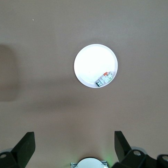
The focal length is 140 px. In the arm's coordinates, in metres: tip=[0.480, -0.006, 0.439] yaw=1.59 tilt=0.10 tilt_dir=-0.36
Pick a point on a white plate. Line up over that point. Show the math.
White plate: pixel (91, 61)
Where the gripper would land: (83, 77)
Error right in the image ~ 0.035 m
Error up in the image ~ 0.069 m
Image right, in the arm's axes = (cos(yaw), sin(yaw)) = (cos(1.59), sin(1.59)) = (-0.019, 1.000)
Image up, in the arm's axes = (-sin(yaw), cos(yaw)) = (-1.000, -0.019)
Move = error right * image right + error up * image up = 0.035 * (-0.019, 1.000) + 0.069 * (-1.000, -0.019) = (-0.070, 0.034) m
Goal = tip + move = (0.480, -0.006) + (-0.070, 0.034) = (0.410, 0.028) m
Length of the move = sqrt((-0.070)**2 + 0.034**2) = 0.078 m
Lined up already (within 0.02 m)? 0.078 >= 0.02, so no
